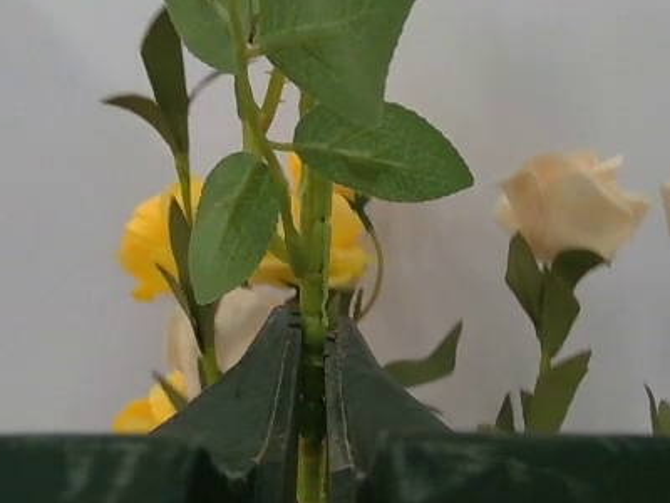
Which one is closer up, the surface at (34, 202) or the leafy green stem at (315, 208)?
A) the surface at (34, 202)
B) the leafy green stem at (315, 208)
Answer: B)
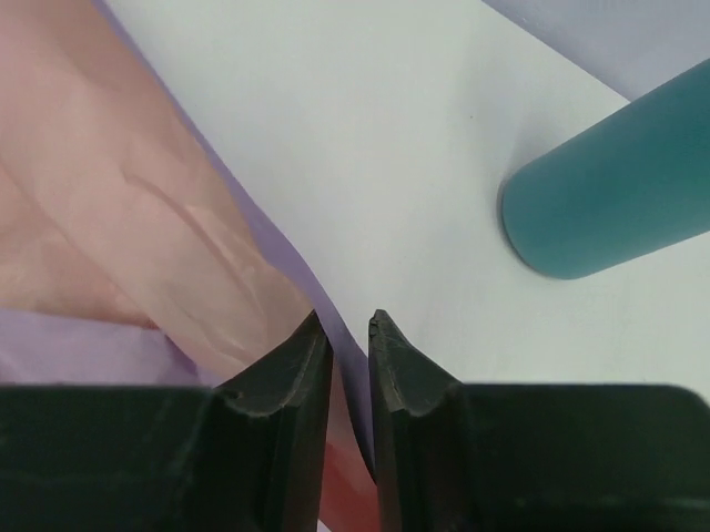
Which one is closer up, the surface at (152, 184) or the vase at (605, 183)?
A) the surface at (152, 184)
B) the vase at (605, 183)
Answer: A)
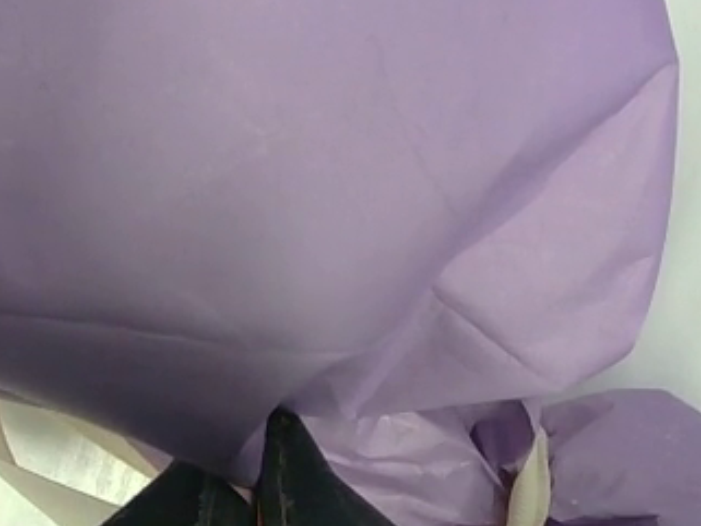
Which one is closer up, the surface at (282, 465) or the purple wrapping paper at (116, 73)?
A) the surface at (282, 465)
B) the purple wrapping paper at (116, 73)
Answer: A)
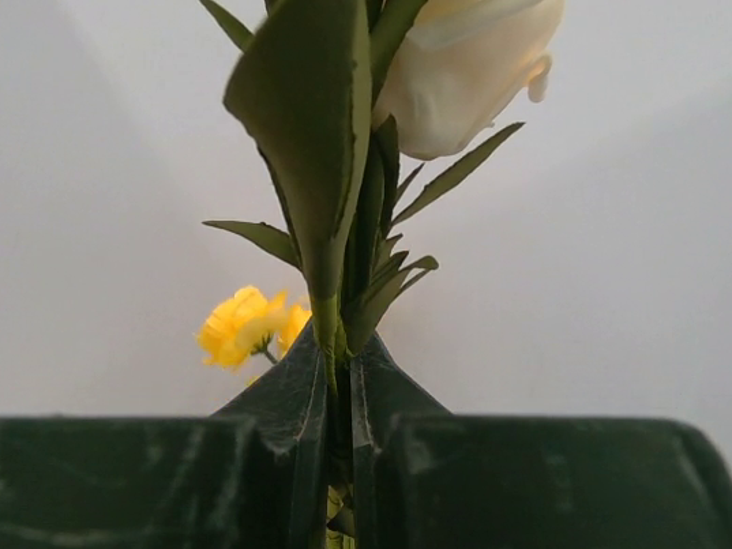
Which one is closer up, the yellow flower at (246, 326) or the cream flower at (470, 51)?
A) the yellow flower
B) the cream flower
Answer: B)
